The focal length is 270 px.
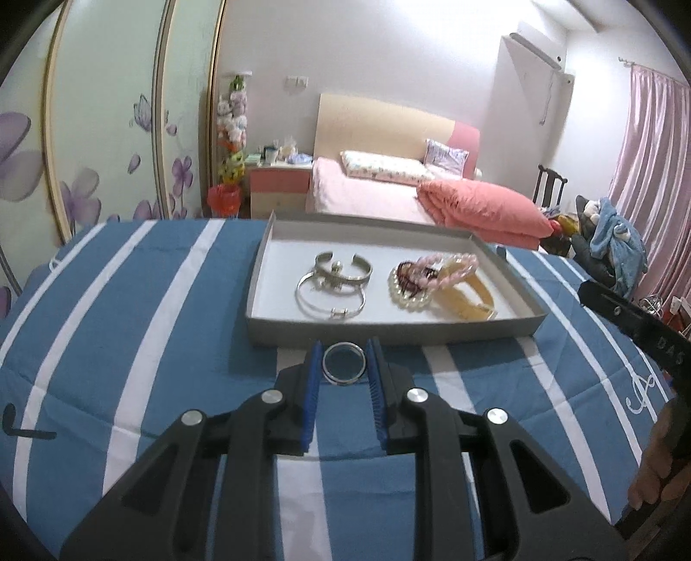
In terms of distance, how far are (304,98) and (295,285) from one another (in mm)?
2058

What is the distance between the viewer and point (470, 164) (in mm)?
2093

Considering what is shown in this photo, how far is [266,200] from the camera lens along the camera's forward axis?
186.0cm

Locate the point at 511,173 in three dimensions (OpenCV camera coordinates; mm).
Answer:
(1818, -1181, 2295)

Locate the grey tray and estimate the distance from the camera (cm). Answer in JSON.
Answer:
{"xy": [389, 332], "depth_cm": 21.7}

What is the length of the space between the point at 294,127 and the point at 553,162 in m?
2.828

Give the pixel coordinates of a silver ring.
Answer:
[344, 363]

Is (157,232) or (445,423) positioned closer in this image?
(445,423)

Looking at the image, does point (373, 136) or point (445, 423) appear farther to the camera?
point (373, 136)

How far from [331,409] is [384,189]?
5.203 feet

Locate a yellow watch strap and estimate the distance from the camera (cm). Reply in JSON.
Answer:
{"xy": [466, 304], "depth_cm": 26.9}

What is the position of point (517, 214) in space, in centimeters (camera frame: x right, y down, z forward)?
(89.0, -34.9, 113.1)

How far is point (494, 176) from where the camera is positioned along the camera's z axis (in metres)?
2.303

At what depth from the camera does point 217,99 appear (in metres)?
1.505

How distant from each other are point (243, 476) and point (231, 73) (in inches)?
89.34

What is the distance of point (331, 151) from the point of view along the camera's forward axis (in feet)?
6.405

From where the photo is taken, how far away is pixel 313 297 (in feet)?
0.889

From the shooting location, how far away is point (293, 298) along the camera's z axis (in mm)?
265

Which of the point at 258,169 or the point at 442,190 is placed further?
the point at 258,169

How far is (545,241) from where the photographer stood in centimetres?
192.8

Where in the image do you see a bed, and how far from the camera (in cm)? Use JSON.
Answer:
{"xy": [410, 193], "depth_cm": 162.1}
